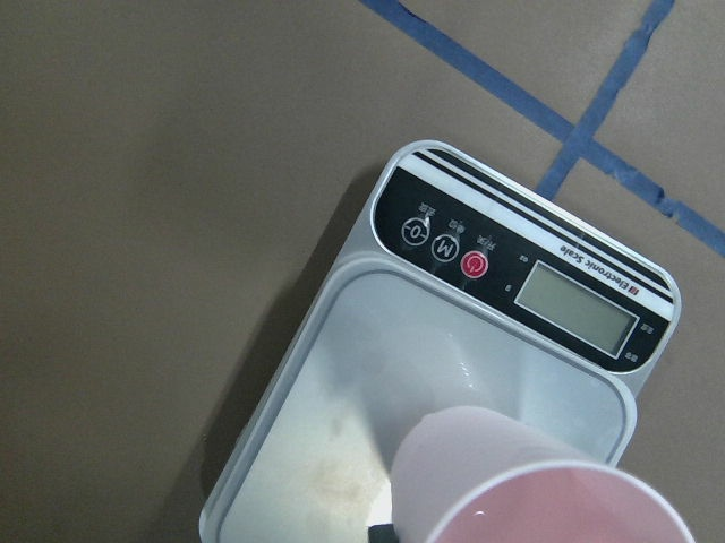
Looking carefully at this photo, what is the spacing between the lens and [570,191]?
0.800ft

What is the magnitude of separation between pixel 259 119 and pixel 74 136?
79mm

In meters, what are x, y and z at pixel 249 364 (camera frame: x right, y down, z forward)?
(-0.052, 0.041, 0.240)

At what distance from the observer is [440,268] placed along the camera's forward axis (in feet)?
0.736

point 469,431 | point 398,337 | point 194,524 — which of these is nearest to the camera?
point 469,431

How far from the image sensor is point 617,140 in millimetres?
244

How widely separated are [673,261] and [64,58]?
0.290 meters

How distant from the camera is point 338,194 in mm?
236

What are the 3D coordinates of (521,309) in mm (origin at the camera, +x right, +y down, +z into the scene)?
(68, 15, 228)

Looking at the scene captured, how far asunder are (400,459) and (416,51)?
174mm

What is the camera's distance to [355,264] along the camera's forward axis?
0.214 metres

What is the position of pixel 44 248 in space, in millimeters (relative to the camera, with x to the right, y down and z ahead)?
(-138, -11, 228)

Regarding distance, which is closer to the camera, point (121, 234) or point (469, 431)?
point (469, 431)

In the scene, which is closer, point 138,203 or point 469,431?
point 469,431

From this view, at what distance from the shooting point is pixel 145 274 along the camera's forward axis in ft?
0.763

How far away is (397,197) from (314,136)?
0.154 feet

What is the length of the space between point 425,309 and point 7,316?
0.182 metres

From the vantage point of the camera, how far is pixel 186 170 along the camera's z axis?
23.0cm

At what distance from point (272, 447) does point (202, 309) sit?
6.8 cm

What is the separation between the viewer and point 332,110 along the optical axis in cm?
23.2

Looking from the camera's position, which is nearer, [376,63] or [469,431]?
[469,431]

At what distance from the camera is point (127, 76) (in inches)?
8.84

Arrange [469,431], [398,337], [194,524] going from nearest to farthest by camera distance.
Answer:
1. [469,431]
2. [398,337]
3. [194,524]
